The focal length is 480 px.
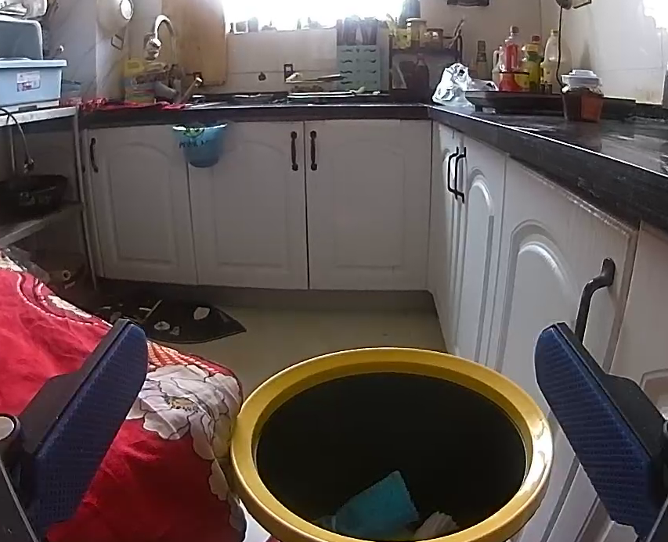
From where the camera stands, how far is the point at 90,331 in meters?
0.437

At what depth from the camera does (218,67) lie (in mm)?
1926

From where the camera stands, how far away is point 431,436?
495 mm

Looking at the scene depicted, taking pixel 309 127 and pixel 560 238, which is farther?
pixel 309 127

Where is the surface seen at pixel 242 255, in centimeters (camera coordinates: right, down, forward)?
(-32.1, -5.1, 167.2)

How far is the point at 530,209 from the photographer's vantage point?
577 millimetres

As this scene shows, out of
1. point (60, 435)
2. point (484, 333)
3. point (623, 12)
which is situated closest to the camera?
point (60, 435)

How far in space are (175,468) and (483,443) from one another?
0.972 feet

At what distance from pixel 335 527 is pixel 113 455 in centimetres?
27.4

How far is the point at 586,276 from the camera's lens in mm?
415

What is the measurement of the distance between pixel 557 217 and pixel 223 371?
1.228 ft

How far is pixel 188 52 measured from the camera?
6.203 feet

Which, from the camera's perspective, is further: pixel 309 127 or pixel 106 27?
pixel 106 27

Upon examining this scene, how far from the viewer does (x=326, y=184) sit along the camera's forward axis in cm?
155.0

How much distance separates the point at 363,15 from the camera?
186.1cm

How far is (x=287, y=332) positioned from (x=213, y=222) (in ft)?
1.487

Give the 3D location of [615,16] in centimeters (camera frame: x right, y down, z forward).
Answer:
(87.6, -74.9, 113.5)

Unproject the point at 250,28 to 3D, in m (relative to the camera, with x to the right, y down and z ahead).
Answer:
(-0.375, -1.060, 1.908)

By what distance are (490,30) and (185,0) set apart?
53.65 inches

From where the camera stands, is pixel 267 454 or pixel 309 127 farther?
pixel 309 127

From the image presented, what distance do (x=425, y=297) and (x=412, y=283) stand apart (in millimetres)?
75

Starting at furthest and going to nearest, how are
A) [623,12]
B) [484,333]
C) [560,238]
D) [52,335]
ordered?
[623,12] > [484,333] > [560,238] > [52,335]

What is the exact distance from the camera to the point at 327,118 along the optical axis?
4.826ft
